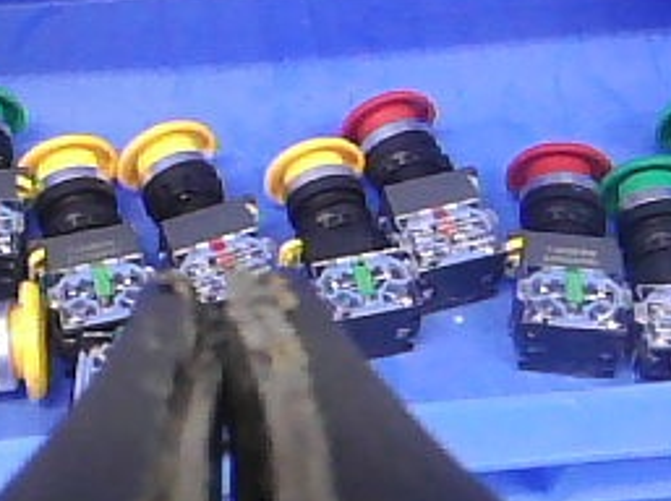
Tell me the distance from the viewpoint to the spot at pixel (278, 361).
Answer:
10.5 cm
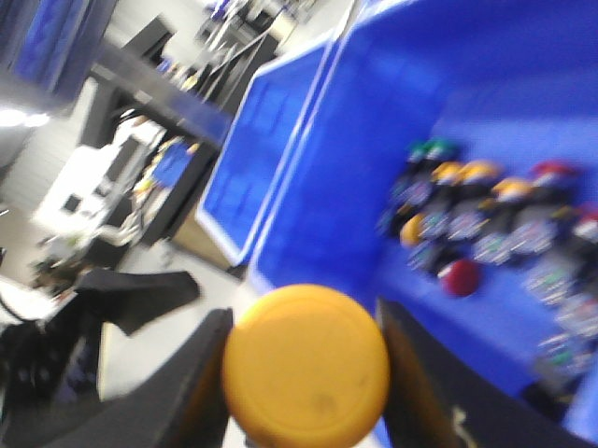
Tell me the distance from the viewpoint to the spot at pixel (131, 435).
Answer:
6.5 cm
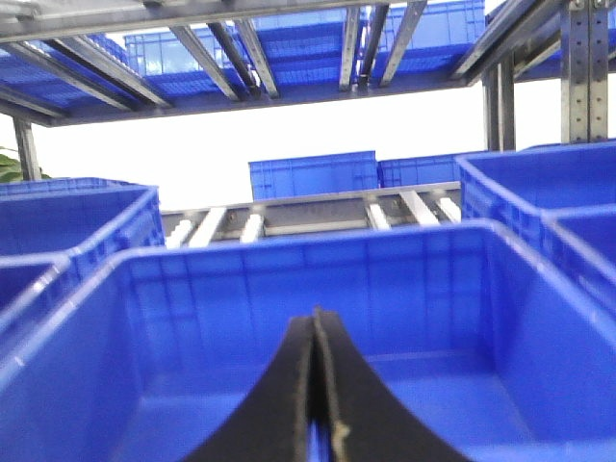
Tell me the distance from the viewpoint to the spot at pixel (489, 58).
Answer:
177.5 cm
